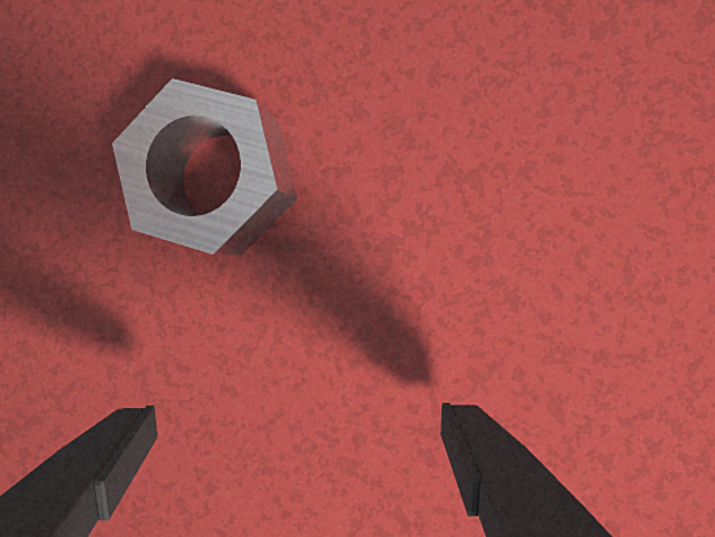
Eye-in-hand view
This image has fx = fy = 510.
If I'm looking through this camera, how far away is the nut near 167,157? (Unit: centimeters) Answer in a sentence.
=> The camera sees the nut near 167,157 at a depth of 13.4 cm.
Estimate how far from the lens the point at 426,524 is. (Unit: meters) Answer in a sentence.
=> Relative to the camera, the point at 426,524 sits at a depth of 0.138 m.
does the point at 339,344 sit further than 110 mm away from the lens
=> Yes.
